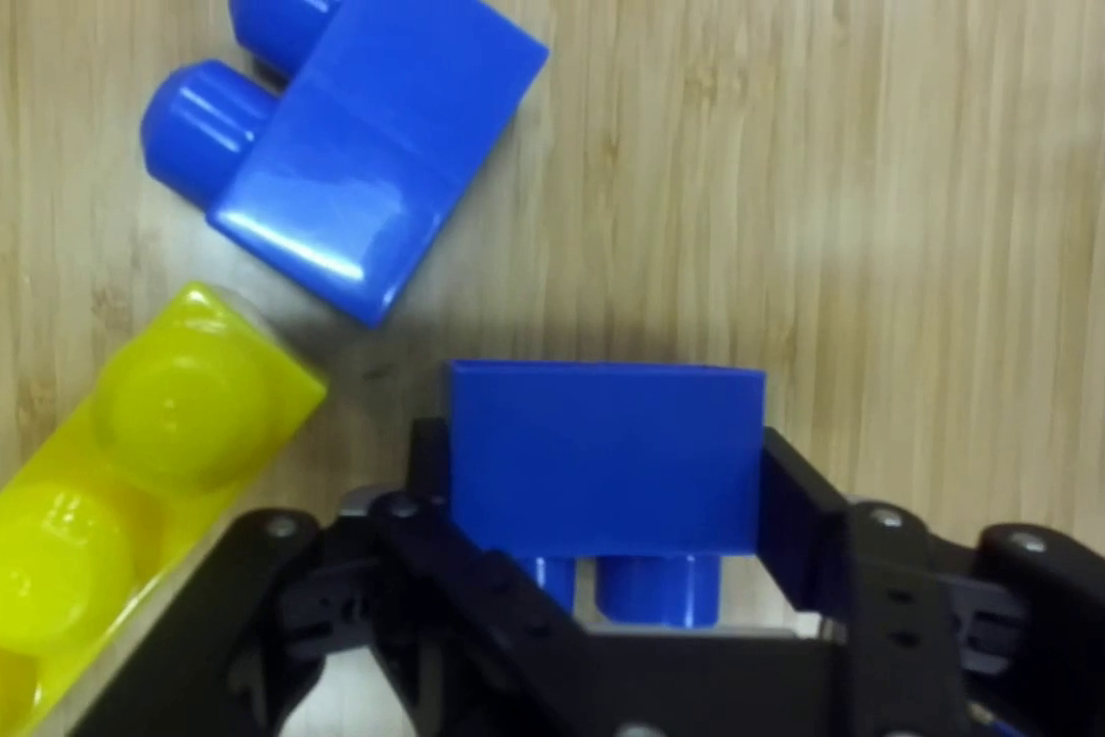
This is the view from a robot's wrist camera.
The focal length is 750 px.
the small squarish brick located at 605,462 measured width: 6.0 centimeters
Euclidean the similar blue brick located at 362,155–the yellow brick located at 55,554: 8.3 centimeters
